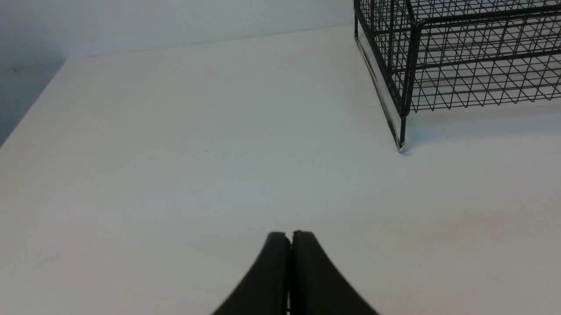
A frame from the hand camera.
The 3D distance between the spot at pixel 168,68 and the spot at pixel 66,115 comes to 14 centimeters.
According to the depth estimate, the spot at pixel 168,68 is 55 centimeters from the camera.
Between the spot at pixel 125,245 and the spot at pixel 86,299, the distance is 5 centimeters.
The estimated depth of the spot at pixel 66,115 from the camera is 49 centimeters.
